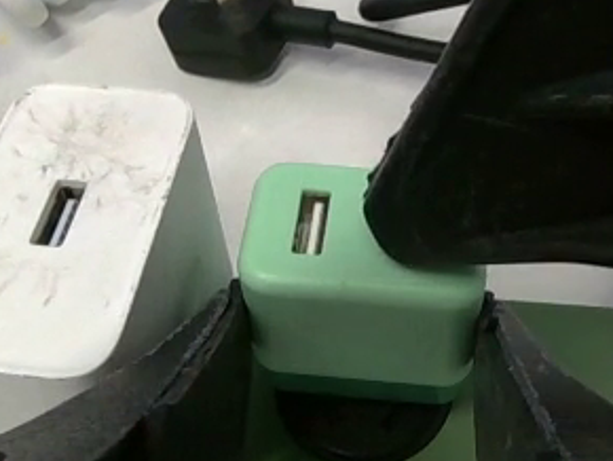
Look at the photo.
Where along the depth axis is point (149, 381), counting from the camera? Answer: Around 10.4 centimetres.
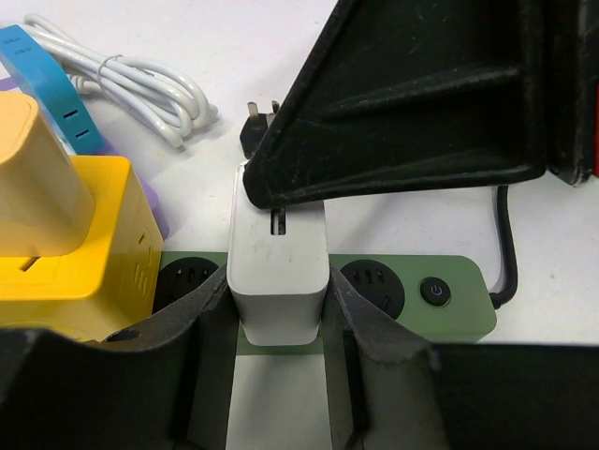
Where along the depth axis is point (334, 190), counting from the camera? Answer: Around 10.6 centimetres.
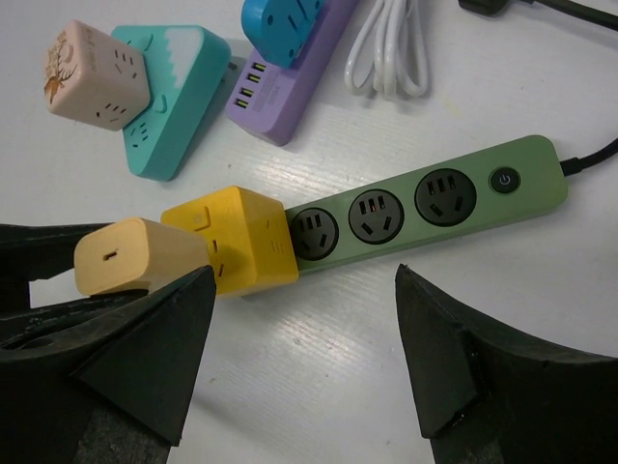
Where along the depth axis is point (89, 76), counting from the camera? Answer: Around 27.1 centimetres.
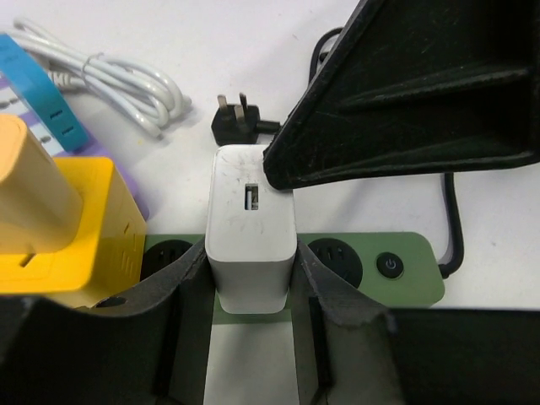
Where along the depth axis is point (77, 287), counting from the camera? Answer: Around 11.2 centimetres.
